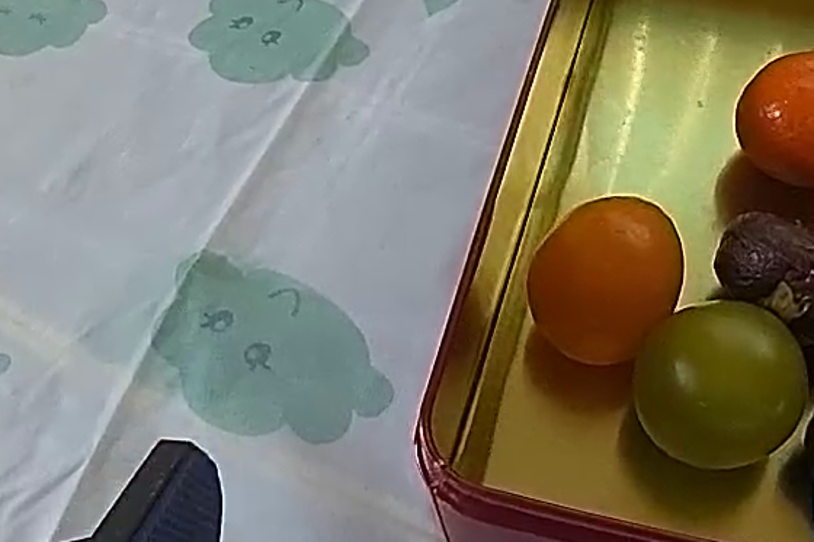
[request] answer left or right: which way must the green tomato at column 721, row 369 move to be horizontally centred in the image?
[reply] Left.
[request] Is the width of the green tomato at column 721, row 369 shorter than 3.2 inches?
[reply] Yes.
